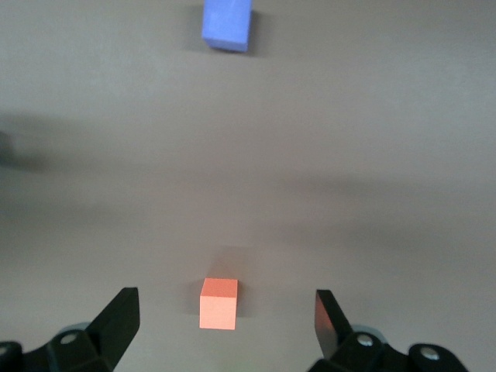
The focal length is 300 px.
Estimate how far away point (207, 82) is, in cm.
46.4
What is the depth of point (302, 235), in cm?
52.6
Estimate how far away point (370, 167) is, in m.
0.497
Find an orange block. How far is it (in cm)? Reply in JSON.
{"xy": [219, 292], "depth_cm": 50.5}
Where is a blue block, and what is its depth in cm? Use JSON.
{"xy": [226, 17], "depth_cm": 39.1}
